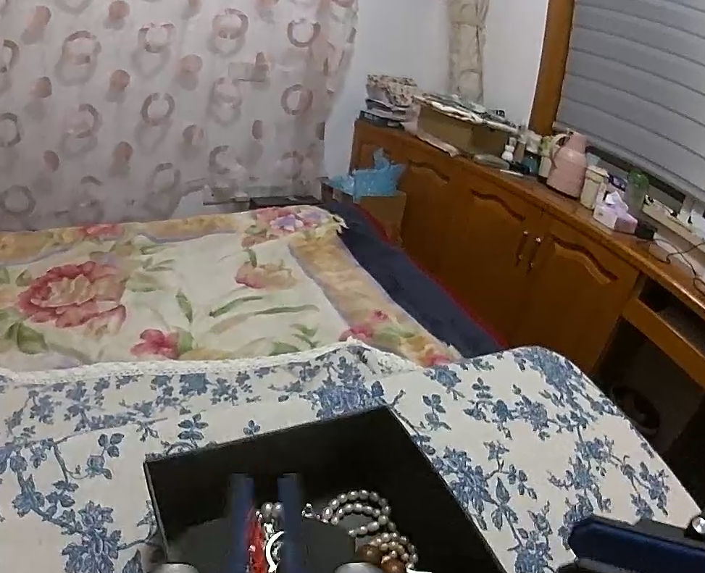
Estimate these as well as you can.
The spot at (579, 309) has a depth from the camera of 1.3 m.
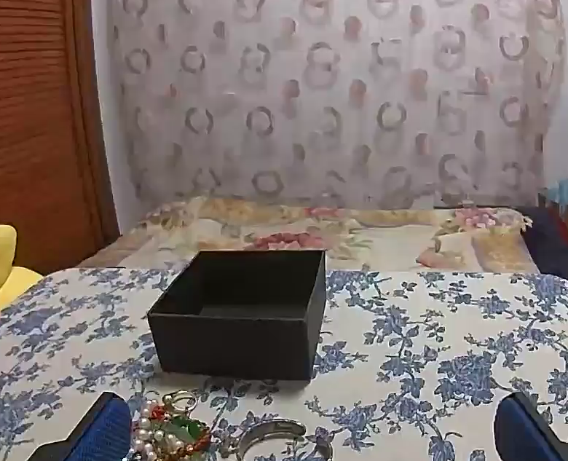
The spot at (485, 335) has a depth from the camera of 0.4 m.
